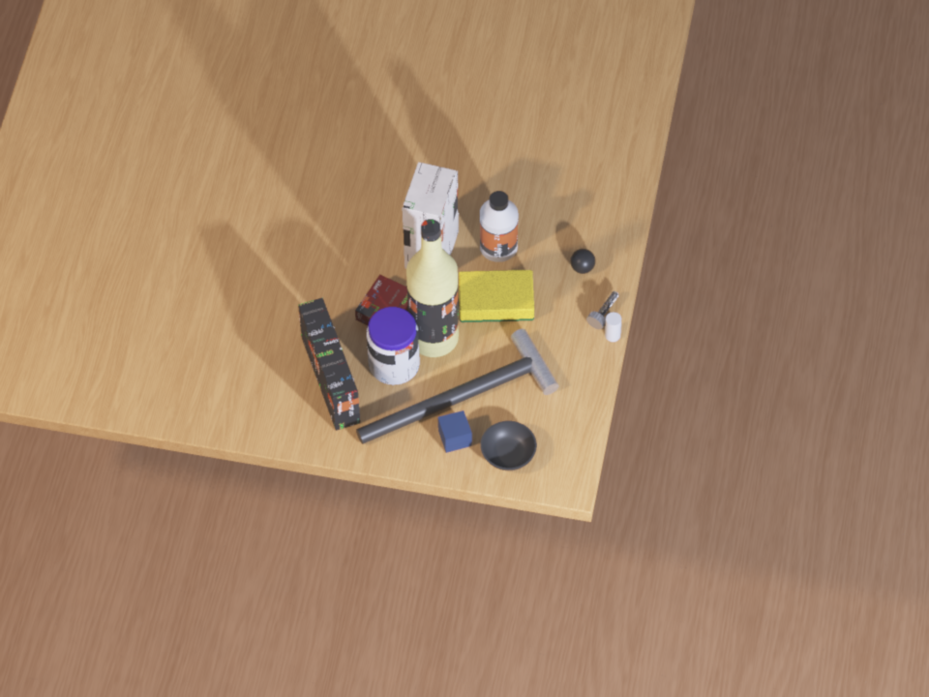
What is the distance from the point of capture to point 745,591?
212.36 inches

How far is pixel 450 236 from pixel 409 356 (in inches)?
9.45

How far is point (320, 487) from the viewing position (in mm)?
5510

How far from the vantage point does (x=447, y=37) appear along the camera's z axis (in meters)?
5.018

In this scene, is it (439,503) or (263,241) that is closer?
(263,241)

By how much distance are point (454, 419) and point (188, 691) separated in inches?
38.53

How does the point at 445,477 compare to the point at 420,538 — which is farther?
the point at 420,538

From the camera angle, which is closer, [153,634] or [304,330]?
[304,330]

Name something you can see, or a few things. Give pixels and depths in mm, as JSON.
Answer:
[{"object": "bottle", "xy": [434, 293], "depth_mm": 4542}, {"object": "bolt", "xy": [598, 317], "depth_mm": 4699}]

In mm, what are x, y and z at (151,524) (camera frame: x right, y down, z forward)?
(-560, 314, 5474)

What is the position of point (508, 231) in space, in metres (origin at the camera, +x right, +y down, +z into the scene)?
(0.068, -0.180, 4.721)

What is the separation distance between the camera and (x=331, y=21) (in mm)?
5036

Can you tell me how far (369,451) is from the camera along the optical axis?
4.609 metres

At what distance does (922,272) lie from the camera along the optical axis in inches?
226.10

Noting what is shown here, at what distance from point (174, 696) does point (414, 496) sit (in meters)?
0.570

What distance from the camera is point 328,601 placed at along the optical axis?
212.20 inches

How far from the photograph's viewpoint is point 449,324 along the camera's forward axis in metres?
4.633

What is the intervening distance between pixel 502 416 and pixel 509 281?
0.226 meters
